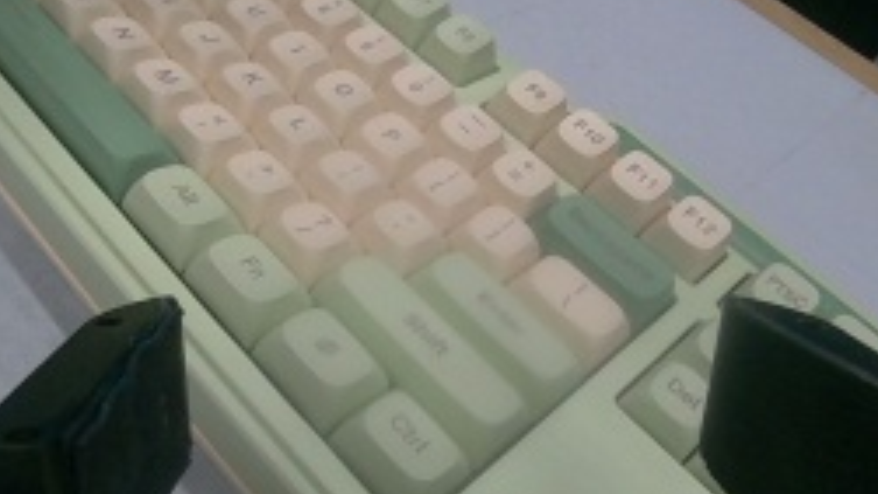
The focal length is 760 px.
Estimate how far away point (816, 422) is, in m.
0.081
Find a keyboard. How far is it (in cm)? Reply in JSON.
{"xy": [271, 148], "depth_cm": 18.4}
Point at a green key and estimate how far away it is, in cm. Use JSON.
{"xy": [585, 236], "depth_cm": 18.3}
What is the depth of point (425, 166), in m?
0.187
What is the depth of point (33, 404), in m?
0.070
